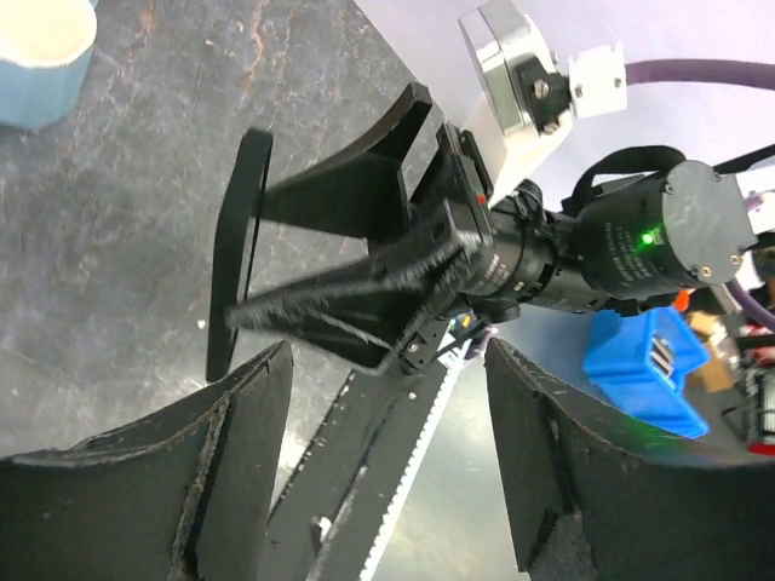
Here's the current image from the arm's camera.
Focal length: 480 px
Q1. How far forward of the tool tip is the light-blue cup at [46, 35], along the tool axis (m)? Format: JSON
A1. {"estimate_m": 0.220}

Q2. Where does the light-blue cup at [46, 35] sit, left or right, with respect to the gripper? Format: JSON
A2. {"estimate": "left"}

